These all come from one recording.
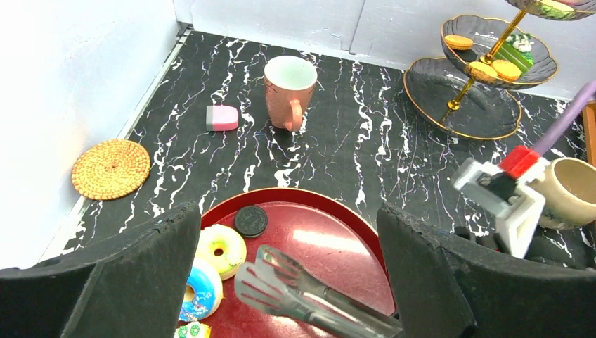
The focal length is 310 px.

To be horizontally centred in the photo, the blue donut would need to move right.
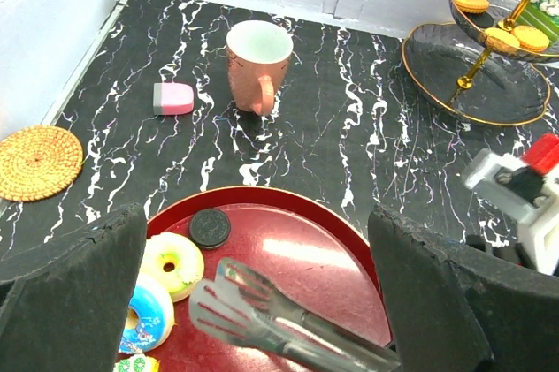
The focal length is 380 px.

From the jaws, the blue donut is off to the left as seen in the photo.
